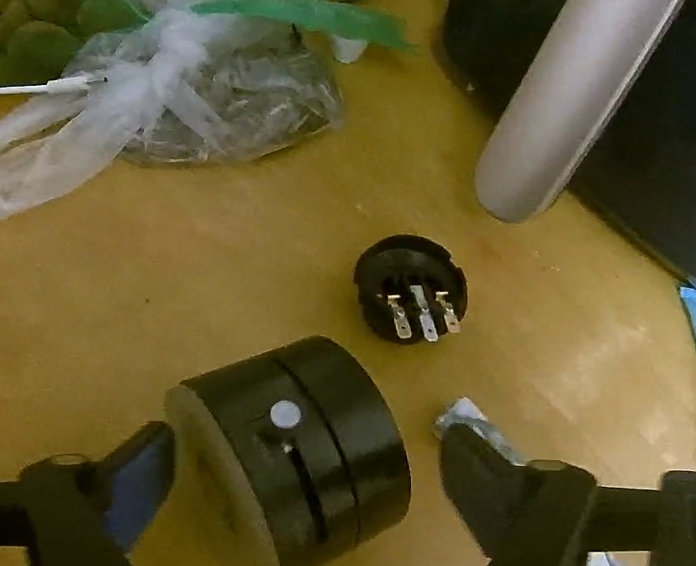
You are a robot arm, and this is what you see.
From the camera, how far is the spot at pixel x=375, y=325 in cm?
22 centimetres.
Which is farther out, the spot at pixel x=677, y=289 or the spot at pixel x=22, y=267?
The spot at pixel x=677, y=289.
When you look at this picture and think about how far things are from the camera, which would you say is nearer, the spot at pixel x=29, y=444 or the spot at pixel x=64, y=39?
The spot at pixel x=29, y=444.
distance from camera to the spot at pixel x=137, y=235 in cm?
22 centimetres.
